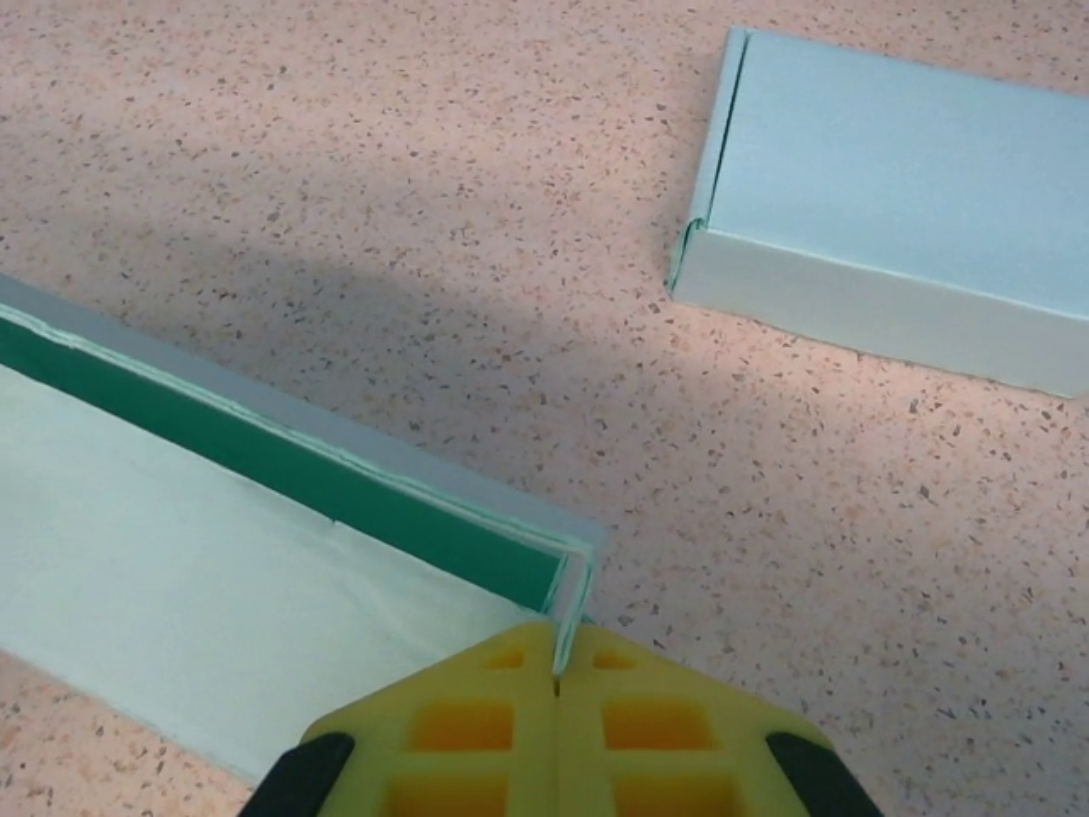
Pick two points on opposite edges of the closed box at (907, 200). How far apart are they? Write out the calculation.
Real size: about 11.0 cm
Edge pixels: (874, 353), (937, 69)
Apparent size = sqrt((937 - 874)^2 + (353 - 69)^2) = 291 px
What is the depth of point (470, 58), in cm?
30.3
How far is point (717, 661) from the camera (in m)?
0.198
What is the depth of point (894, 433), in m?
0.230
